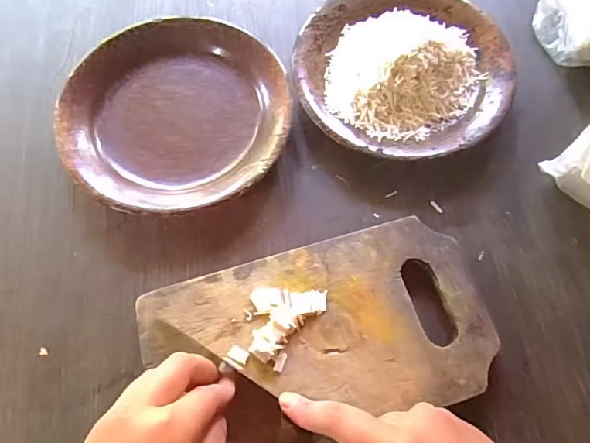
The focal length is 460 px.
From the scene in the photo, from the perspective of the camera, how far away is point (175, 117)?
1.313ft

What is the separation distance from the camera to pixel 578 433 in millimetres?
312

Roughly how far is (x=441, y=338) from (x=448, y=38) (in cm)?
26.7

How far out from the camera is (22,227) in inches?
14.82

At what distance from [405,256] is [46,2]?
43.3cm

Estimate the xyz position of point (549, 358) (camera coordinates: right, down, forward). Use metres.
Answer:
(0.184, 0.099, 0.328)

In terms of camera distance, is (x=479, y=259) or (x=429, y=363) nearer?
(x=429, y=363)

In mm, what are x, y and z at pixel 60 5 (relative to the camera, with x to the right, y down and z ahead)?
(-233, -217, 461)

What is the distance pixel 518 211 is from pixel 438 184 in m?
0.07

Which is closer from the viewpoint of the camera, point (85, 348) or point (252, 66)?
point (85, 348)

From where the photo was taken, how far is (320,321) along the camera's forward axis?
32.2 cm

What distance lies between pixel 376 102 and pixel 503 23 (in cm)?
17.8

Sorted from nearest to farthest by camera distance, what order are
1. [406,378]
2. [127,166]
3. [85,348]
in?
[406,378] → [85,348] → [127,166]

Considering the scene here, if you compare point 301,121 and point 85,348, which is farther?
point 301,121

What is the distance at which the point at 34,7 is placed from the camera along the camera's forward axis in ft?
1.51

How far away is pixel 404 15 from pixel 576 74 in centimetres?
16.8

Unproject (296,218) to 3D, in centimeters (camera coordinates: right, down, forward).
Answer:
(0.2, -0.3, 37.2)

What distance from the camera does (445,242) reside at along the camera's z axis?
343 millimetres

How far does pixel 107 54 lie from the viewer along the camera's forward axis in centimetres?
40.3

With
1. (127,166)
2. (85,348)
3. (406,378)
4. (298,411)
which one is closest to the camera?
(298,411)

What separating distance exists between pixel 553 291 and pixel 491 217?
71 mm

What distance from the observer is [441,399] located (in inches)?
11.94

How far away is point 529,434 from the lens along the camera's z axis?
311 millimetres
